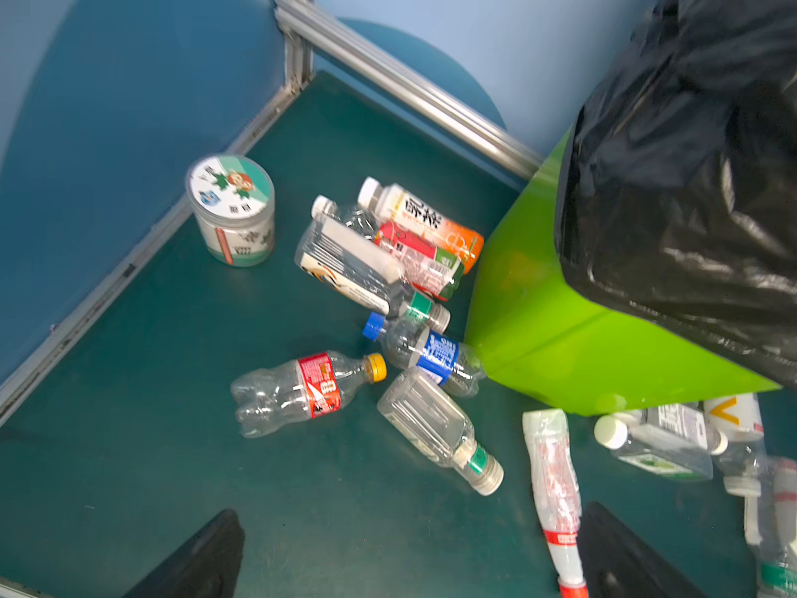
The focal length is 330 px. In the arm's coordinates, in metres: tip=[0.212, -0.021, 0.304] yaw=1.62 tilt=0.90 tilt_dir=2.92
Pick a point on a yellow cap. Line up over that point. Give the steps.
Yellow cap: at (379, 368)
Where the gripper would land: (312, 488)
Error right in the image ≈ 0.057 m
Error up in the image ≈ 0.113 m
Image right, in the arm's axes = (cos(yaw), sin(yaw)) = (cos(1.62), sin(1.62)) = (-0.049, 0.999)
Image up, in the arm's axes = (-sin(yaw), cos(yaw)) = (-0.999, -0.049)
Move = error right × image right + error up × image up = 0.057 × (-0.049, 0.999) + 0.113 × (-0.999, -0.049) = (-0.116, 0.051) m
Goal = tip + move = (0.212, -0.021) + (-0.116, 0.051) = (0.096, 0.030) m
Length of the move = √((-0.116)² + 0.051²) = 0.127 m
Lined up before moving (within 0.02 m)? 0.127 ≥ 0.02, so no
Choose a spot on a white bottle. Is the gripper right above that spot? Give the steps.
White bottle: at (545, 424)
Where the gripper would land: (312, 488)
Error right in the image ≈ 0.257 m
Error up in the image ≈ 0.061 m
Image right, in the arm's axes = (cos(yaw), sin(yaw)) = (cos(1.62), sin(1.62)) = (-0.049, 0.999)
Image up, in the arm's axes = (-sin(yaw), cos(yaw)) = (-0.999, -0.049)
Move = error right × image right + error up × image up = 0.257 × (-0.049, 0.999) + 0.061 × (-0.999, -0.049) = (-0.074, 0.254) m
Goal = tip + move = (0.212, -0.021) + (-0.074, 0.254) = (0.138, 0.233) m
Length of the move = √((-0.074)² + 0.254²) = 0.265 m
Lined up (within 0.02 m)? 0.265 ≥ 0.02, so no
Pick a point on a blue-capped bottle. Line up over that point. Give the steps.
Blue-capped bottle: at (412, 343)
Where the gripper would land: (312, 488)
Error right in the image ≈ 0.093 m
Error up in the image ≈ 0.143 m
Image right, in the arm's axes = (cos(yaw), sin(yaw)) = (cos(1.62), sin(1.62)) = (-0.049, 0.999)
Image up, in the arm's axes = (-sin(yaw), cos(yaw)) = (-0.999, -0.049)
Move = error right × image right + error up × image up = 0.093 × (-0.049, 0.999) + 0.143 × (-0.999, -0.049) = (-0.147, 0.086) m
Goal = tip + move = (0.212, -0.021) + (-0.147, 0.086) = (0.065, 0.065) m
Length of the move = √((-0.147)² + 0.086²) = 0.170 m
Lined up before moving (within 0.02 m)? 0.170 ≥ 0.02, so no
